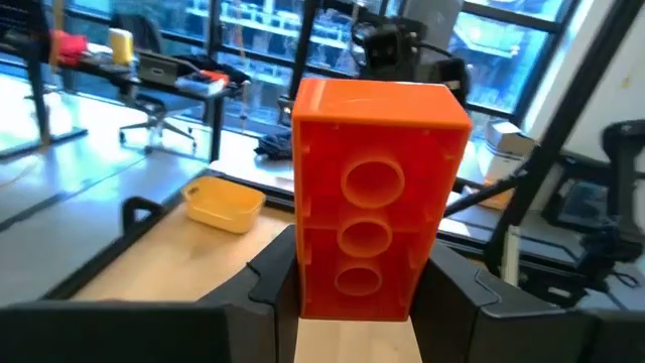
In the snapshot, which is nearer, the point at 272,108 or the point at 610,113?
the point at 610,113

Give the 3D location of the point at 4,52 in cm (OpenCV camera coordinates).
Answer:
(-184.7, -75.7, 186.2)

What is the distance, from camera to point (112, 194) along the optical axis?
2.199 metres

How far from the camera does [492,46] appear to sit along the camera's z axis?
10.088ft

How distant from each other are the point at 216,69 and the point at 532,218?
3158 mm

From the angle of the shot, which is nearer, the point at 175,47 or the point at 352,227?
the point at 352,227

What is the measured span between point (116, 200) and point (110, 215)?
7.14 inches

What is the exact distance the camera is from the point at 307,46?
1170mm

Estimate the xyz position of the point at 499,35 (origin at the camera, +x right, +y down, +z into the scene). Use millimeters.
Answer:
(1632, -1396, 3028)

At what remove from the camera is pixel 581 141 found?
2.742 metres

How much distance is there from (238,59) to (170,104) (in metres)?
0.876

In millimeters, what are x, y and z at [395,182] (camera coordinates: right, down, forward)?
(15, -1, 68)

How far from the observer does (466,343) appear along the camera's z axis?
0.063m

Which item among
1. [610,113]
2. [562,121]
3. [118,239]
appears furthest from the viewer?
[610,113]

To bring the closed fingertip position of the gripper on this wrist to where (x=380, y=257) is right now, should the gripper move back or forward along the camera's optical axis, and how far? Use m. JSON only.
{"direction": "back", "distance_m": 0.029}

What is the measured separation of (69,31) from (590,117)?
498.4 cm

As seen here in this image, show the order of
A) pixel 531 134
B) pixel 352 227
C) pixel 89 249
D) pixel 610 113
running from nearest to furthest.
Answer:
pixel 352 227 → pixel 89 249 → pixel 610 113 → pixel 531 134

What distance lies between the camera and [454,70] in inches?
18.76

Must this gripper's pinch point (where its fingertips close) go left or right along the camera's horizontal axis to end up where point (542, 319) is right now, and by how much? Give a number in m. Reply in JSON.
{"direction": "right", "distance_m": 0.019}

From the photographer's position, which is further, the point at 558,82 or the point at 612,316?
the point at 558,82

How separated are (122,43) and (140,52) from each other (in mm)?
303

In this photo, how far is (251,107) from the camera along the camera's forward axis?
3.496m

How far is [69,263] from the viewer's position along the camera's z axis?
160.4cm

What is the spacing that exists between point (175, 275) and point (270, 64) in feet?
10.298

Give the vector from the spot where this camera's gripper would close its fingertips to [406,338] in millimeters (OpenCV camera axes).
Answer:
(121, 230, 415)

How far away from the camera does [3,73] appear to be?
3.301m

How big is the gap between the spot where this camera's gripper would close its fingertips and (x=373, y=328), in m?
0.477
